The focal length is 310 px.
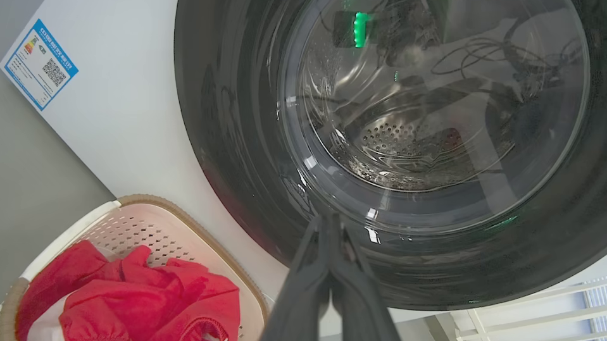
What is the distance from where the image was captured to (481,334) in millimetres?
1319

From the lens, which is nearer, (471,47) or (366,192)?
(471,47)

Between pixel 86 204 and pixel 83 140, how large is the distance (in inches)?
3.45

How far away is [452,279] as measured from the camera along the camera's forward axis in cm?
33.0

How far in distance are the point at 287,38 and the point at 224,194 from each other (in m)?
0.18

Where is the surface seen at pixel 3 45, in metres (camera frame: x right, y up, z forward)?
(-0.359, 0.150, 0.392)

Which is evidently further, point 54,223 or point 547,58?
point 54,223

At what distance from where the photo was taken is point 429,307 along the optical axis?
352 millimetres

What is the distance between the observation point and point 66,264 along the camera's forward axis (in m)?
0.36

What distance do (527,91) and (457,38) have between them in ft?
0.26

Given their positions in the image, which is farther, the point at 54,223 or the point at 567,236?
the point at 54,223

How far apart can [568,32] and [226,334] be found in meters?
0.42

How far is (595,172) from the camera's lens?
0.24 metres

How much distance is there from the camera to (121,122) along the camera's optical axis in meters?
0.39

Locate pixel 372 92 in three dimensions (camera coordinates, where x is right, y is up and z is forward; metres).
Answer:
(0.072, 0.082, 0.319)

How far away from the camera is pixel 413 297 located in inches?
13.90

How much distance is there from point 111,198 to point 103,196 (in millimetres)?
10

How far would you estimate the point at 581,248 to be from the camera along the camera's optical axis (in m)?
0.27

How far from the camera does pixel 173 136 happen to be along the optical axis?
0.38 meters

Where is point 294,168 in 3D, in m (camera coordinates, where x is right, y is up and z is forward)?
(-0.009, 0.001, 0.349)

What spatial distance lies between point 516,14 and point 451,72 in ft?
0.23
